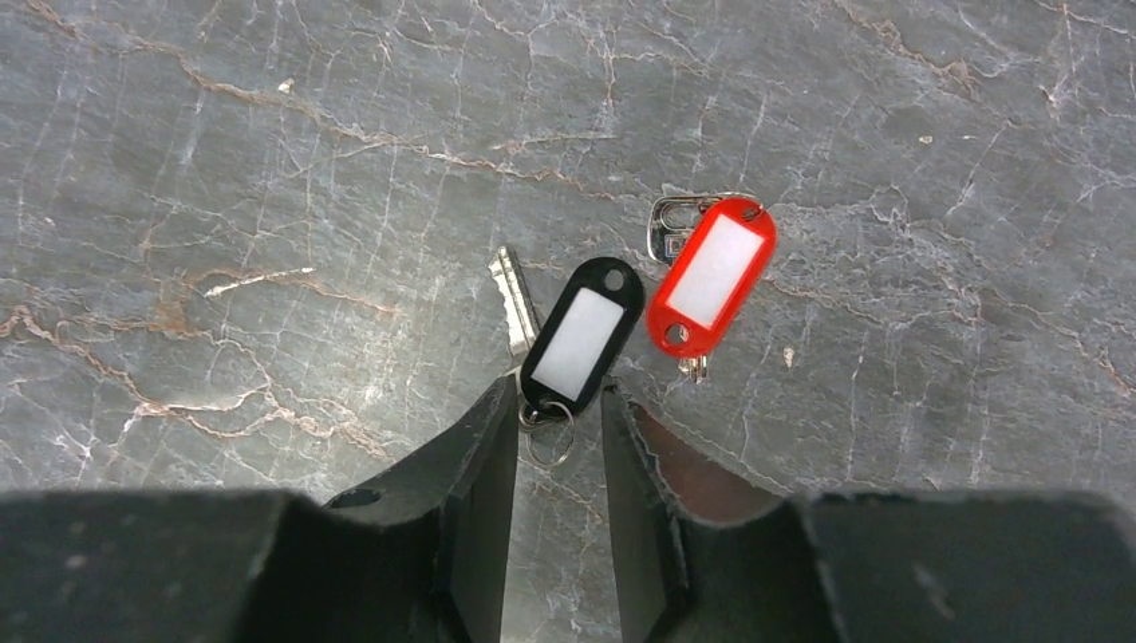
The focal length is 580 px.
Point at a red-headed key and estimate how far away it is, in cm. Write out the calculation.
Location: (728, 251)
Edge pixels: (665, 353), (756, 203)
Apparent size = √((756 - 665)² + (353 - 203)²) = 175 px
Real size ≈ 4.9 cm
Distance = focal length × real size / apparent size = 580 × 4.9 / 175 = 16.2 cm
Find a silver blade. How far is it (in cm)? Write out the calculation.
Location: (523, 322)
Edge pixels: (502, 247), (527, 351)
Apparent size = √((527 - 502)² + (351 - 247)²) = 107 px
Real size ≈ 3.1 cm
Distance = focal length × real size / apparent size = 580 × 3.1 / 107 = 16.8 cm
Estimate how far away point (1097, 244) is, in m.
0.163
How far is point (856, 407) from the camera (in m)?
0.163
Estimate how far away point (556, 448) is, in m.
0.165
